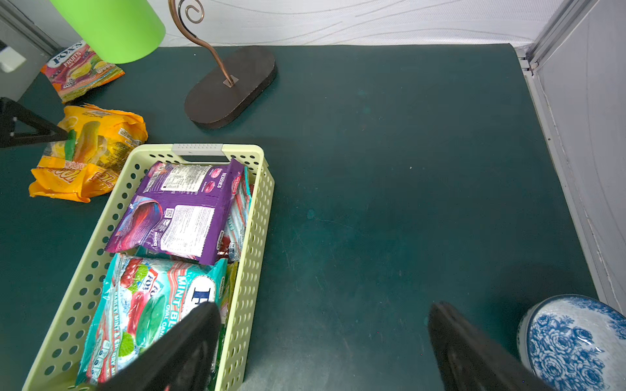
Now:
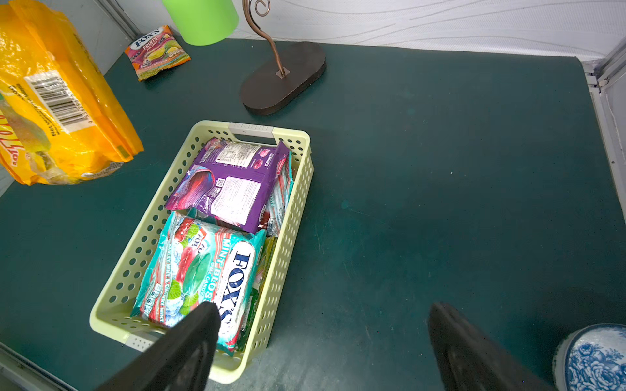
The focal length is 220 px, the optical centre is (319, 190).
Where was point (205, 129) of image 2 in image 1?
[146, 155]
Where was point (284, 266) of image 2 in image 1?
[252, 292]
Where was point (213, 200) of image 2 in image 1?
[162, 234]
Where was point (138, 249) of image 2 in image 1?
[76, 305]
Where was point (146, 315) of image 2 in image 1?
[94, 380]
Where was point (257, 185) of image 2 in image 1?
[211, 210]
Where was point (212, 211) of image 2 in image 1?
[162, 247]
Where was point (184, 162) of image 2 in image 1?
[124, 195]
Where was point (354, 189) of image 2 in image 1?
[318, 196]
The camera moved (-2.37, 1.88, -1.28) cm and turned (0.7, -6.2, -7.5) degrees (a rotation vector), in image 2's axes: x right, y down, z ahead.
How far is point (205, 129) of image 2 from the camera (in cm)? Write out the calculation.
Match in image 1: (146, 155)
Lens distortion: small
Corrected for the turn = (146, 155) rotated by (-0.7, 6.2, 7.5) degrees = (187, 141)
Shift in x = 187 - 205 = -18 px
Pixels from centre = 187 - 319 = -132 px
Depth = (focal length * move right - pixels from centre * move ahead) / shift = (220 * (-2.37) - (-132) * (-1.28)) / (-18) = (-521.4 - 168.96) / (-18) = -690.36 / (-18) = 38.4 cm
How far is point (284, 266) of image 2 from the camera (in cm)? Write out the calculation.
Match in image 1: (252, 292)
Lens distortion: small, but non-square pixels can throw off triangulation
Depth ≈ 31.6 cm
